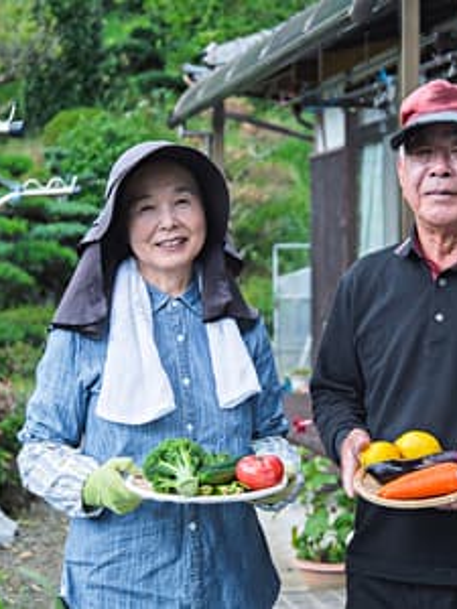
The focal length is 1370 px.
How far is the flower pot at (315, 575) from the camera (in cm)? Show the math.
Edges: (292, 564), (344, 570)
Real size ≈ 24.3 cm
Apparent size = √((344 - 292)² + (570 - 564)²) = 52 px
Depth = focal length × real size / apparent size = 1370 × 24.3 / 52 = 640.2 cm
